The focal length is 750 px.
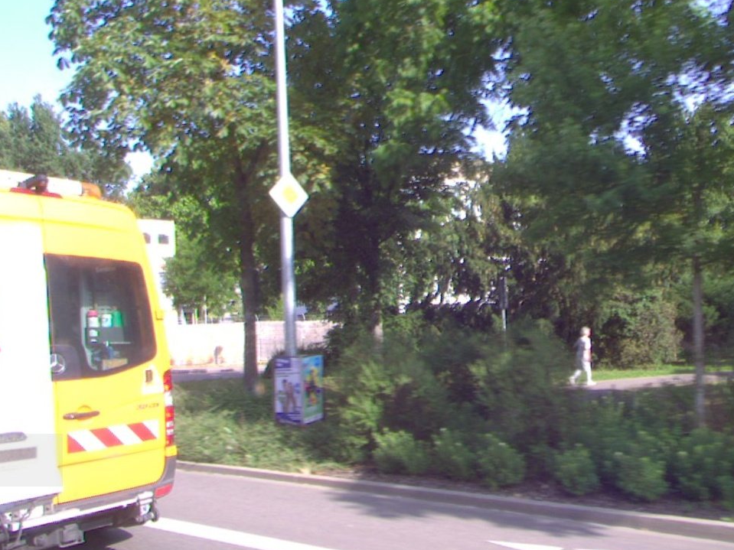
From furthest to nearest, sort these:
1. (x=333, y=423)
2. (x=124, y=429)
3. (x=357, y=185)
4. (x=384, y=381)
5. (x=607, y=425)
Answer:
(x=357, y=185)
(x=333, y=423)
(x=384, y=381)
(x=607, y=425)
(x=124, y=429)

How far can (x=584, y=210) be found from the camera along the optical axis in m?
8.55

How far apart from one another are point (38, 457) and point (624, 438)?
5.12 m

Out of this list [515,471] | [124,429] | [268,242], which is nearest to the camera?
[124,429]

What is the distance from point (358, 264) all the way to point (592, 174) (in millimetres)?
18394

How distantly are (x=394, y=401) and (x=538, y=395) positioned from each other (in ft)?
6.75

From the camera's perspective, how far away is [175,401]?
5854mm

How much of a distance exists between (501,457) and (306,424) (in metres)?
3.35

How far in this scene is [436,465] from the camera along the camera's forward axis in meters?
8.55

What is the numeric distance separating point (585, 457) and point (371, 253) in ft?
53.7

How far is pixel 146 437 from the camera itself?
5.63m

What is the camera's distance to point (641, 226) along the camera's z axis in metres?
8.21

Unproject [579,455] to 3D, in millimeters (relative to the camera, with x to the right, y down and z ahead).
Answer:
(2014, 1644, 6850)

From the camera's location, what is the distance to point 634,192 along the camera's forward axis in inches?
302

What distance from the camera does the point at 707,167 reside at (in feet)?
28.6

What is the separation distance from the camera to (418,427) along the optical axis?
8880mm

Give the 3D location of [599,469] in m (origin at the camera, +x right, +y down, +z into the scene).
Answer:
(2.30, 1.84, 7.09)

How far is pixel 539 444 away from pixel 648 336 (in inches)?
770

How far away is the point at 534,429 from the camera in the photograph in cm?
742

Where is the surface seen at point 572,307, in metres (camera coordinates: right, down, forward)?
(7.46, 1.12, 26.48)

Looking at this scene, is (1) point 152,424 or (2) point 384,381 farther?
(2) point 384,381

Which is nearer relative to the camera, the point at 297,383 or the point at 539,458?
the point at 539,458
